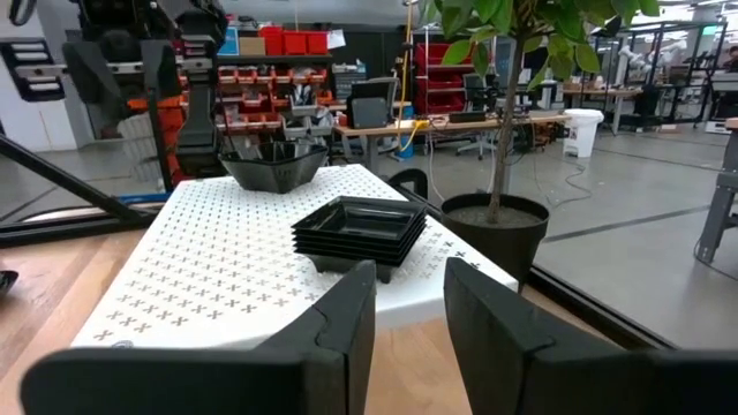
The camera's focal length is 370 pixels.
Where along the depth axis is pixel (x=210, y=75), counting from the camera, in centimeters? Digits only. 44.8
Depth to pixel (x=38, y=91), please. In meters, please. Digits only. 0.357
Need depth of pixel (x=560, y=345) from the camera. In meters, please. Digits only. 0.059
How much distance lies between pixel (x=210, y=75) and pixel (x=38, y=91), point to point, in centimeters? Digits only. 16.3
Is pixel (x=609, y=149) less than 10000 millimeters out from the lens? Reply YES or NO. YES
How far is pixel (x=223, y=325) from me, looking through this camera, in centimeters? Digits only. 17.3
